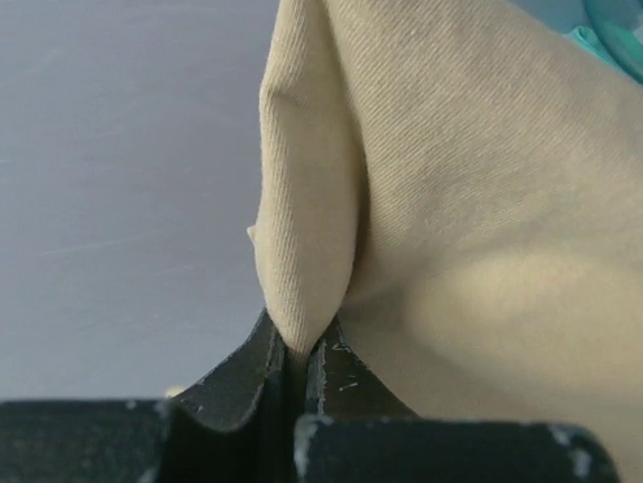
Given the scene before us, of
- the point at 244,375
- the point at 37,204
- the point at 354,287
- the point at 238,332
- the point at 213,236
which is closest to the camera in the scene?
the point at 244,375

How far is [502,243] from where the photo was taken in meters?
0.146

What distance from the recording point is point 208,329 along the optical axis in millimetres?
287

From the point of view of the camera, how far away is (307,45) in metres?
0.112

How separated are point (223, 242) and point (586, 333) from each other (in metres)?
0.162

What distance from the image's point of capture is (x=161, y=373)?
11.63 inches

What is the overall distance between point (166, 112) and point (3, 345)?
0.443ft

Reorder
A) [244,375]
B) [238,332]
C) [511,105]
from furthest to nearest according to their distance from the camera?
[238,332]
[511,105]
[244,375]

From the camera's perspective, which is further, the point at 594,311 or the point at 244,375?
the point at 594,311

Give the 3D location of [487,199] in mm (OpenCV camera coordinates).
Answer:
(44, -11, 135)

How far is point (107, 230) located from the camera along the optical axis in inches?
8.50

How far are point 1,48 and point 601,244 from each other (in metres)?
0.189

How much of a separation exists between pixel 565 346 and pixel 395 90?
10.0cm

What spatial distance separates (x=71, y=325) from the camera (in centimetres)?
24.2

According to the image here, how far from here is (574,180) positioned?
13.2 centimetres

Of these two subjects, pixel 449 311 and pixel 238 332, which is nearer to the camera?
pixel 449 311

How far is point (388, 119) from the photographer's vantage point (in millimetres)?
122

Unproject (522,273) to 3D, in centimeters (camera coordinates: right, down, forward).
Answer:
(6.0, 1.0, 15.1)

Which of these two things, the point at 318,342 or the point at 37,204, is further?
the point at 37,204

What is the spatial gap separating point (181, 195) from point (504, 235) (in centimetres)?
13.7

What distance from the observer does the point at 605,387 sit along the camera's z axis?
0.164 m

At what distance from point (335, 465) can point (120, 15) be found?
17.3cm

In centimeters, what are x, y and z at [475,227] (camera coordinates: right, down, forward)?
(4.3, -0.4, 14.1)
